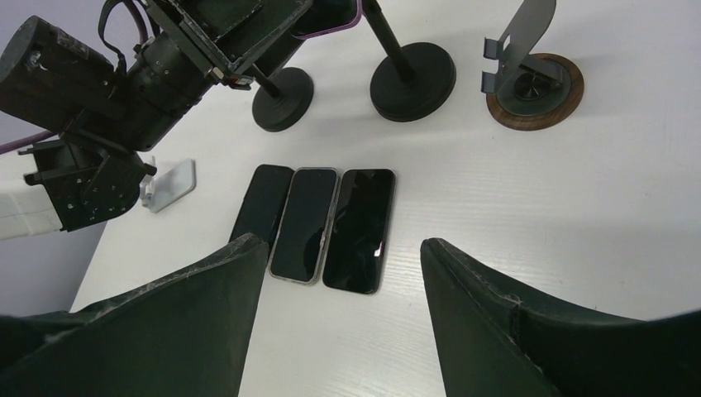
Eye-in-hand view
To make the purple-edged phone seen at (331,16) as far from the camera as the black phone seen at (259,218), which way would the purple-edged phone seen at (331,16) need to move, away from the camera or toward the camera?

away from the camera

To push the black phone seen at (259,218) away from the gripper, which side of it should your hand go on, left or right, as seen from the camera?

right

In a depth visualization where nearer surfaces are drawn brighter, which would appear brighter, the black phone seen at (259,218) or the purple-edged phone seen at (331,16)?

the purple-edged phone

